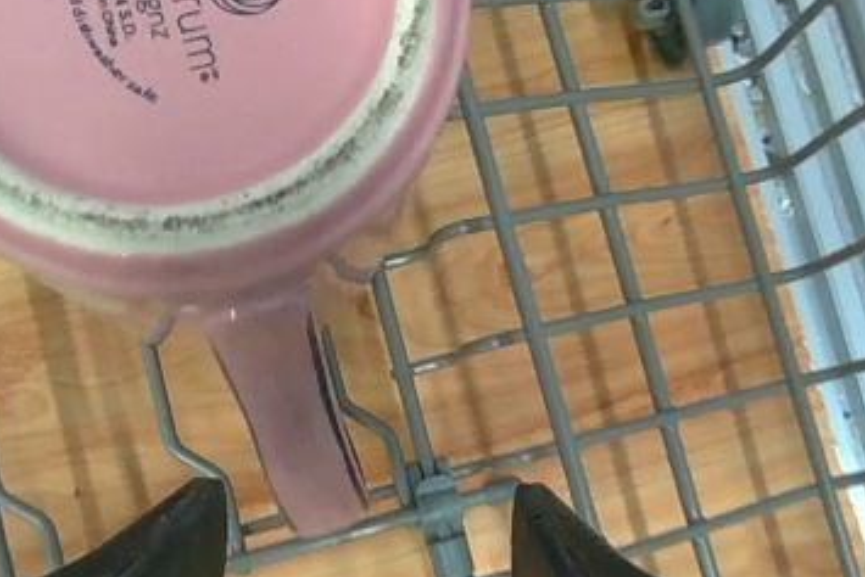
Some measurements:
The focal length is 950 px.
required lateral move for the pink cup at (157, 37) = left
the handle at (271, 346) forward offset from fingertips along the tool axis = 1.5cm
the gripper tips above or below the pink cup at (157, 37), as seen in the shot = below
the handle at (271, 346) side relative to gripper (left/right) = left
